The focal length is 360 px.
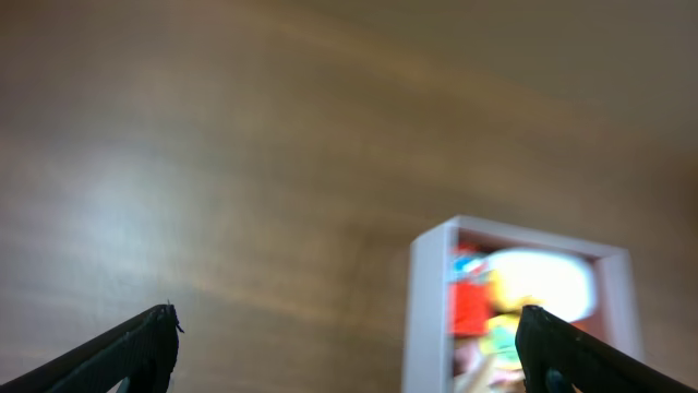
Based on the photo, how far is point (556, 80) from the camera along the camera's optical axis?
49.3 cm

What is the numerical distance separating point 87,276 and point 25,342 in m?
0.07

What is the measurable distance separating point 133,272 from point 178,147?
14.0cm

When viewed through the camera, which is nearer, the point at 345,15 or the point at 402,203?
the point at 402,203

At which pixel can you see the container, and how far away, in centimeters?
(430, 295), 35.0 centimeters

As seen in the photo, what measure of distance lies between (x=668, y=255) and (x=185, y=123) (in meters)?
0.66

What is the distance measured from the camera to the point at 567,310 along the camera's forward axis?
355 mm

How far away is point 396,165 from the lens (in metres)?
0.45

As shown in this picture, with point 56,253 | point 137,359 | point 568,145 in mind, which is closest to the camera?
point 137,359

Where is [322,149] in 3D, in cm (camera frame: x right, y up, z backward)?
(-3.4, 5.9, -43.2)

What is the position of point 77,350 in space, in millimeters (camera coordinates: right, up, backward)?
(-52, -29, -67)

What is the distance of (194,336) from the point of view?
0.34 metres

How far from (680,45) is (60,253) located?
69.9 cm

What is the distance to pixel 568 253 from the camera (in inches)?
14.48

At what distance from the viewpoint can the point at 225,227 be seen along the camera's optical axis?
0.38m

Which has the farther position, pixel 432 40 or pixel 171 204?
pixel 432 40

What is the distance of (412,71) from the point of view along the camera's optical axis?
501mm

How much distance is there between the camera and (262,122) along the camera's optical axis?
0.43 m
